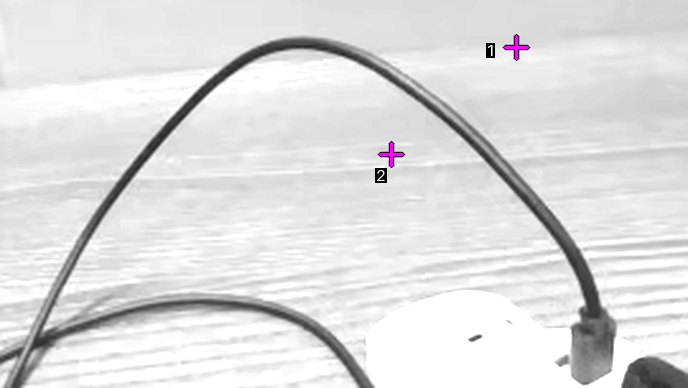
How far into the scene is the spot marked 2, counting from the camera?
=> around 20.0 in
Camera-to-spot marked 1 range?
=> around 25.3 in
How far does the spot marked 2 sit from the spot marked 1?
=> around 7.4 in
